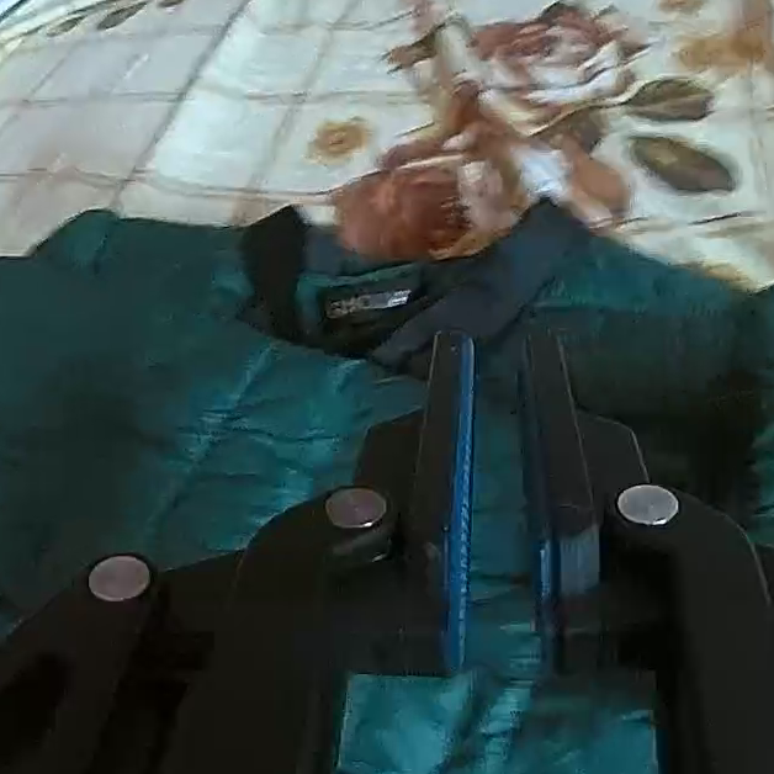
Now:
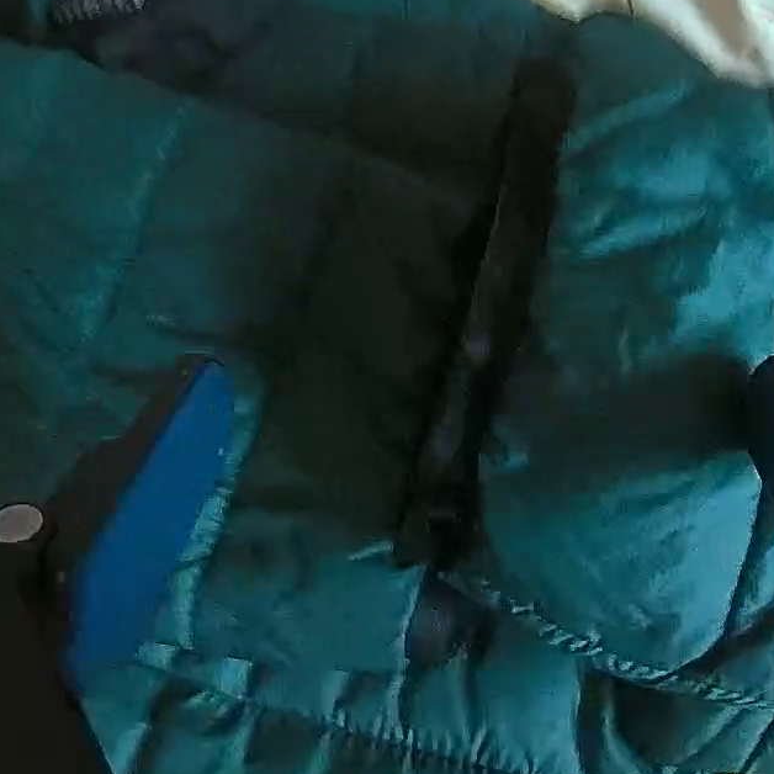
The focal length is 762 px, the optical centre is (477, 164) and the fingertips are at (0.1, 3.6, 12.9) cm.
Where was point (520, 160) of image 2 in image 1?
[725, 448]
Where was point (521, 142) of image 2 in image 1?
[724, 437]
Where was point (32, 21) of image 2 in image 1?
[305, 318]
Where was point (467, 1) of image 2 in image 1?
[669, 291]
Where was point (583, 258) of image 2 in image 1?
out of view
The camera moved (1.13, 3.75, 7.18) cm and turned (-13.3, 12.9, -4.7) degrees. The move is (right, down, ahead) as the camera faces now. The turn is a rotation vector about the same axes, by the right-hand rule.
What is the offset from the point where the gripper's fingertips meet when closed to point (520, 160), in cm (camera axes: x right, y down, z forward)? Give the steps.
Match in image 1: (725, 448)
Lens distortion: too large to triangulate
Depth ≈ 19.2 cm
Right of the camera = (x − centre x) × depth / focal length = (520 − 477) × 19.2 / 762 = 1.1 cm
Down from the camera = (y − centre y) × depth / focal length = (160 − 164) × 19.2 / 762 = -0.1 cm
From the fingertips = (right, down, depth) − fingertips = (1.1, -0.1, 19.2) − (0.1, 3.6, 12.9) = (1.0, -3.7, 6.3) cm
Between the fingers? no
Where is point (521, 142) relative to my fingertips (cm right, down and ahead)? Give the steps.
Match in image 1: (724, 437)
Lens distortion: too large to triangulate
Depth ≈ 19.7 cm
Right of the camera = (x − centre x) × depth / focal length = (521 − 477) × 19.7 / 762 = 1.1 cm
Down from the camera = (y − centre y) × depth / focal length = (142 − 164) × 19.7 / 762 = -0.6 cm
From the fingertips = (right, down, depth) − fingertips = (1.1, -0.6, 19.7) − (0.1, 3.6, 12.9) = (1.0, -4.2, 6.8) cm
Between the fingers? no
